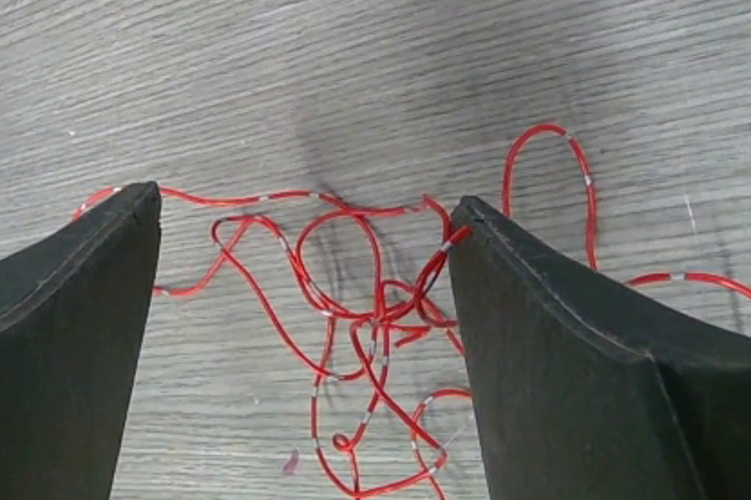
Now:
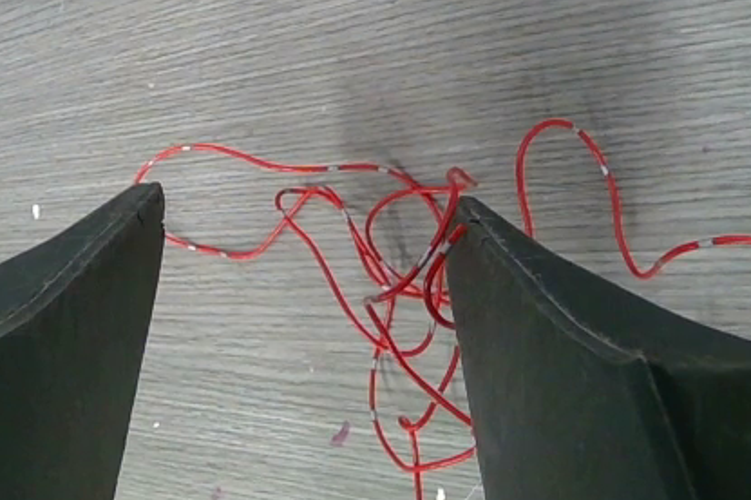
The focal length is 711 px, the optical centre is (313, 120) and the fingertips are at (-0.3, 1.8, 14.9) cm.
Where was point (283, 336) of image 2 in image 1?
[226, 371]
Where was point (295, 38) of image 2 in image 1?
[209, 75]
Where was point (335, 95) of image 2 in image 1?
[252, 127]
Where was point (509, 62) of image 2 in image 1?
[414, 82]
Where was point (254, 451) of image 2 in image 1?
[208, 490]
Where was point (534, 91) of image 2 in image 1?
[440, 108]
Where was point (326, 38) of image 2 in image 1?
[238, 73]
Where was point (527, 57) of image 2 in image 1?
[430, 76]
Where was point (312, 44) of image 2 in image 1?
[225, 79]
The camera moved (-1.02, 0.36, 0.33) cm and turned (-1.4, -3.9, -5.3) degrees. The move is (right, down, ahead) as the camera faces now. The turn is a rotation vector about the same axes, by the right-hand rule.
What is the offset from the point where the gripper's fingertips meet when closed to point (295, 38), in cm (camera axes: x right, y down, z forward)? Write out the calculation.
In image 1: (209, 75)
Lens distortion: small
With the camera's turn undone = (209, 75) rotated by (1.4, 3.9, 5.3) degrees = (263, 51)
Disparity in x = 263 - 295 = -32 px
Pixels from centre = 263 - 313 = -50 px
Depth = (focal length * move right - pixels from centre * move ahead) / disparity = (711 * (-1.02) - (-50) * 0.33) / (-32) = (-725.22 - (-16.5)) / (-32) = -708.72 / (-32) = 22.1 cm
Right of the camera = (x - centre x) * depth / focal length = (295 - 313) * 22.1 / 711 = -0.6 cm
Down from the camera = (y - centre y) * depth / focal length = (38 - 120) * 22.1 / 711 = -2.5 cm
From the fingertips = (right, down, depth) - fingertips = (-0.6, -2.5, 22.1) - (-0.3, 1.8, 14.9) = (-0.3, -4.3, 7.2) cm
Between the fingers? no
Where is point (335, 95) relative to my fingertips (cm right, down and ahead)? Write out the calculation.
In image 1: (252, 127)
Lens distortion: small
With the camera's turn undone = (252, 127) rotated by (1.4, 3.9, 5.3) degrees = (301, 106)
Disparity in x = 301 - 335 = -34 px
Pixels from centre = 301 - 313 = -12 px
Depth = (focal length * move right - pixels from centre * move ahead) / disparity = (711 * (-1.02) - (-12) * 0.33) / (-34) = (-725.22 - (-3.96)) / (-34) = -721.26 / (-34) = 21.2 cm
Right of the camera = (x - centre x) * depth / focal length = (335 - 313) * 21.2 / 711 = 0.7 cm
Down from the camera = (y - centre y) * depth / focal length = (95 - 120) * 21.2 / 711 = -0.7 cm
From the fingertips = (right, down, depth) - fingertips = (0.7, -0.7, 21.2) - (-0.3, 1.8, 14.9) = (1.0, -2.5, 6.3) cm
Between the fingers? no
